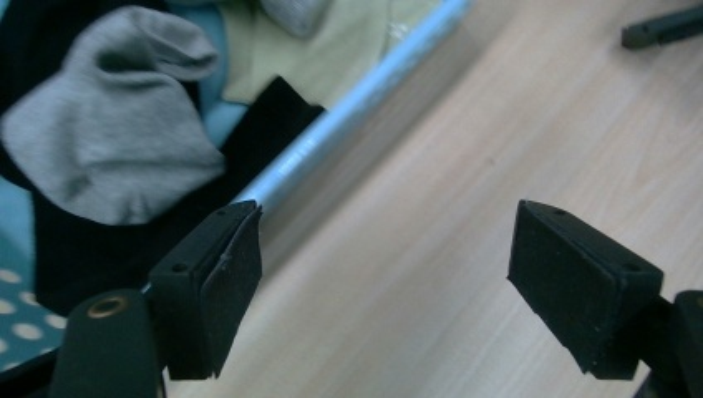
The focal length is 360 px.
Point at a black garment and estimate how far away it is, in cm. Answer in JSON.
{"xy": [96, 257], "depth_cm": 17.2}
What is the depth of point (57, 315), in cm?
16.8
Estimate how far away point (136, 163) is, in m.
0.154
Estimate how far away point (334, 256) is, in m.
0.199
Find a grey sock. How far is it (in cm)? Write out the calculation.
Pixel: (108, 145)
Edge pixels: (32, 182), (214, 60)
Span in pixels = sqrt((214 - 32)**2 + (182 - 60)**2) = 219 px
Real span ~ 9.5 cm
Distance = focal length * real span / span in pixels = 360 * 9.5 / 219 = 15.6 cm
